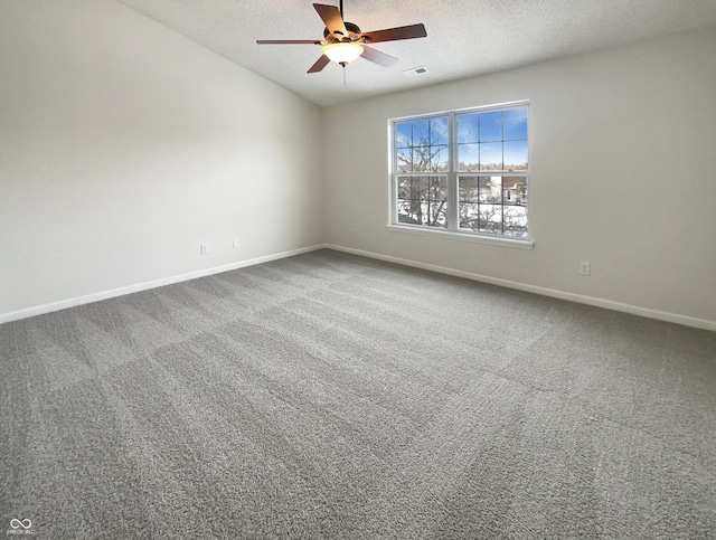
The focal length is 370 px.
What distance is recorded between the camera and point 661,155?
330cm

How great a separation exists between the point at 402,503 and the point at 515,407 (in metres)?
1.00

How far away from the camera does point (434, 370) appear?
8.59 ft

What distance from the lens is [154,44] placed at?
4.36m

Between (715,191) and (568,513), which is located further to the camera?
(715,191)

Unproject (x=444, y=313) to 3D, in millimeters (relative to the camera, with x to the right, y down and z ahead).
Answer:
(860, 433, 3688)

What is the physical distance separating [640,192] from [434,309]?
218 centimetres

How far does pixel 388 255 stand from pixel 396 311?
2.23 m

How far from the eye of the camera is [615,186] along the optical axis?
359 cm

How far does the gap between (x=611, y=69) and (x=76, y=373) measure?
5151mm

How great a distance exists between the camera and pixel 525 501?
5.07 ft

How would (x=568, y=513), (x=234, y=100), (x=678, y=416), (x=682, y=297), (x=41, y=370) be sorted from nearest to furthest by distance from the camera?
(x=568, y=513) → (x=678, y=416) → (x=41, y=370) → (x=682, y=297) → (x=234, y=100)

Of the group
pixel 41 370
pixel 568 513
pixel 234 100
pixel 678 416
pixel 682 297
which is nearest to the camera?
pixel 568 513

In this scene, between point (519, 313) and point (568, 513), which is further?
point (519, 313)

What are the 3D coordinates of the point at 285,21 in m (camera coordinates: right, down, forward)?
(-0.75, -2.57, 3.85)

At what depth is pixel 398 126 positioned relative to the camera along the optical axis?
562 centimetres

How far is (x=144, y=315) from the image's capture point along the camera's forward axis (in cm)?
371

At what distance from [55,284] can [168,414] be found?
2.78 metres

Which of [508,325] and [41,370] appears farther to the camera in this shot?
[508,325]

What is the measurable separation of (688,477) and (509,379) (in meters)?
0.97

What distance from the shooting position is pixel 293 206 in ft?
20.6

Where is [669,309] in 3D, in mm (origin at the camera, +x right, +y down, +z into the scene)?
(2864, 360, 3416)

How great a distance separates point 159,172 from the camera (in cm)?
457
